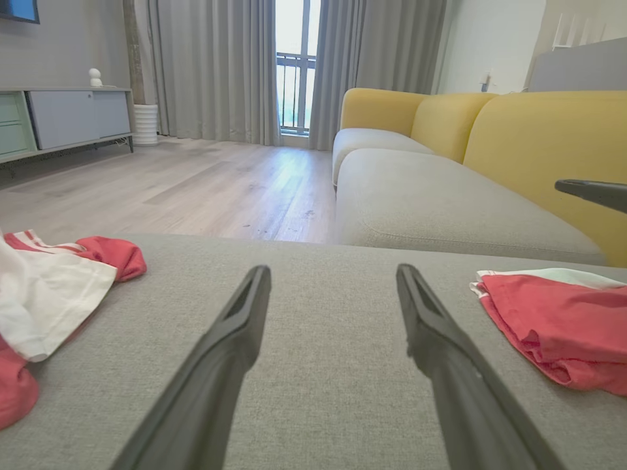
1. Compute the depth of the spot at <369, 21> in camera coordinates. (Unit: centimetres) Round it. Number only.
323
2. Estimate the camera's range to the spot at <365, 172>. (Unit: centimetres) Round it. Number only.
107
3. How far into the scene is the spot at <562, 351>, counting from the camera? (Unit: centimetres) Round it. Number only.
23
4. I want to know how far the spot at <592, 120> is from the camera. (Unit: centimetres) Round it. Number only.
78
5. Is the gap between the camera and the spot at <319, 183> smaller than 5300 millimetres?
Yes.
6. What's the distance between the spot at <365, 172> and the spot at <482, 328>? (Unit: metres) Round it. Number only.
0.84
